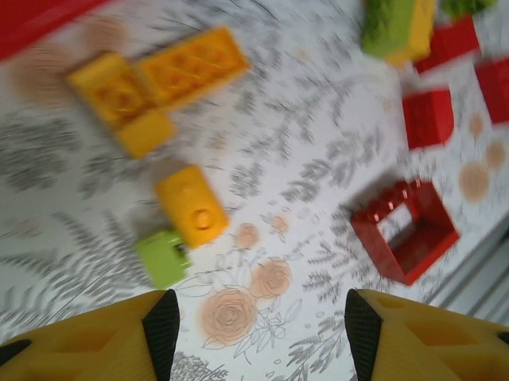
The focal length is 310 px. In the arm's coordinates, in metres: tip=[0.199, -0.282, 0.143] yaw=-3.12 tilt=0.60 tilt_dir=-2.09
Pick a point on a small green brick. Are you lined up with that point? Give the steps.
Small green brick: at (163, 257)
Spot straight below the gripper: (201, 250)
Offset right in the picture ≈ -0.026 m
Offset up in the picture ≈ 0.001 m
Picture right, in the arm's axes = (cos(yaw), sin(yaw)) = (cos(-3.12), sin(-3.12)) = (-1.000, -0.022)
Picture up, in the arm's axes = (-sin(yaw), cos(yaw)) = (0.022, -1.000)
Move = offset right × picture right + offset up × picture up = -0.026 × (-1.000, -0.022) + 0.001 × (0.022, -1.000) = (0.026, 0.000) m
Target = tip + move = (0.199, -0.282) + (0.026, 0.000) = (0.225, -0.282) m
Length of the move = √(0.026² + 0.000²) = 0.026 m
Lined up (within 0.02 m)? 0.026 ≥ 0.02, so no
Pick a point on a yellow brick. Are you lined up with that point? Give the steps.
Yellow brick: at (192, 205)
Spot straight below the gripper: (201, 250)
Offset right in the picture ≈ -0.010 m
Offset up in the picture ≈ 0.030 m
Picture right, in the arm's axes = (cos(yaw), sin(yaw)) = (cos(-3.12), sin(-3.12)) = (-1.000, -0.022)
Picture up, in the arm's axes = (-sin(yaw), cos(yaw)) = (0.022, -1.000)
Move = offset right × picture right + offset up × picture up = -0.010 × (-1.000, -0.022) + 0.030 × (0.022, -1.000) = (0.011, -0.030) m
Target = tip + move = (0.199, -0.282) + (0.011, -0.030) = (0.210, -0.312) m
Length of the move = √(0.011² + (-0.030)²) = 0.032 m
Lined up (within 0.02 m)? 0.032 ≥ 0.02, so no
